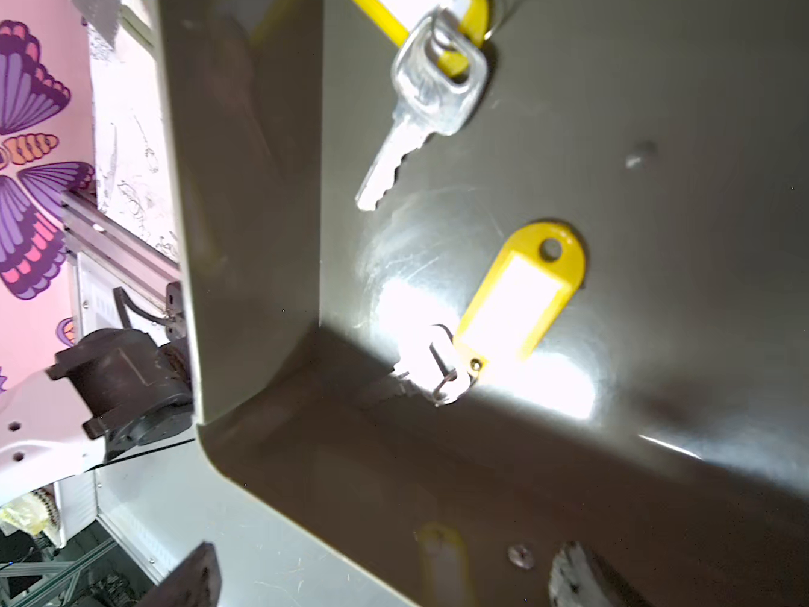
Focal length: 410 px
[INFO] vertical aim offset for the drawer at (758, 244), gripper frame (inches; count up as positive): +2.6
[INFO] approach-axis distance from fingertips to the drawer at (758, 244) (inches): 1.0
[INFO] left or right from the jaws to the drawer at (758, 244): right
